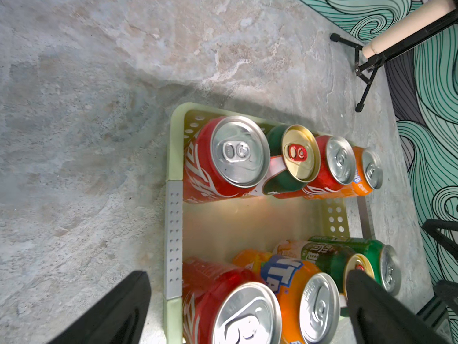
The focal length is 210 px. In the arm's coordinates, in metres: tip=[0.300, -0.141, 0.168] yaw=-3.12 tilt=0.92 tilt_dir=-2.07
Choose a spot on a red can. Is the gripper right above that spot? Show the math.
Red can: pixel (227, 158)
Where the gripper would land: (167, 252)
Offset right in the picture: about 0.008 m
Offset up in the picture: about 0.069 m
Picture right, in the arm's axes = (cos(yaw), sin(yaw)) = (cos(-3.12), sin(-3.12)) = (-1.000, -0.022)
Picture up, in the arm's axes = (-sin(yaw), cos(yaw)) = (0.022, -1.000)
Move = offset right * picture right + offset up * picture up = 0.008 * (-1.000, -0.022) + 0.069 * (0.022, -1.000) = (-0.006, -0.069) m
Target = tip + move = (0.300, -0.141) + (-0.006, -0.069) = (0.294, -0.210) m
Distance to move = sqrt((-0.006)^2 + (-0.069)^2) = 0.069 m
Lined up (within 0.02 m)? 0.069 >= 0.02, so no
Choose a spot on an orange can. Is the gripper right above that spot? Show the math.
Orange can: pixel (304, 288)
Where the gripper would land: (167, 252)
Offset right in the picture: about 0.082 m
Offset up in the picture: about -0.021 m
Picture right, in the arm's axes = (cos(yaw), sin(yaw)) = (cos(-3.12), sin(-3.12)) = (-1.000, -0.022)
Picture up, in the arm's axes = (-sin(yaw), cos(yaw)) = (0.022, -1.000)
Move = offset right * picture right + offset up * picture up = 0.082 * (-1.000, -0.022) + (-0.021) * (0.022, -1.000) = (-0.082, 0.019) m
Target = tip + move = (0.300, -0.141) + (-0.082, 0.019) = (0.218, -0.122) m
Distance to move = sqrt((-0.082)^2 + 0.019^2) = 0.084 m
Lined up (within 0.02 m)? 0.084 >= 0.02, so no
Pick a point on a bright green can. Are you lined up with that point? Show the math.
Bright green can: pixel (380, 252)
Where the gripper would land: (167, 252)
Offset right in the picture: about 0.218 m
Offset up in the picture: about -0.004 m
Picture right, in the arm's axes = (cos(yaw), sin(yaw)) = (cos(-3.12), sin(-3.12)) = (-1.000, -0.022)
Picture up, in the arm's axes = (-sin(yaw), cos(yaw)) = (0.022, -1.000)
Move = offset right * picture right + offset up * picture up = 0.218 * (-1.000, -0.022) + (-0.004) * (0.022, -1.000) = (-0.218, -0.001) m
Target = tip + move = (0.300, -0.141) + (-0.218, -0.001) = (0.082, -0.142) m
Distance to move = sqrt((-0.218)^2 + (-0.001)^2) = 0.218 m
Lined up (within 0.02 m)? 0.218 >= 0.02, so no
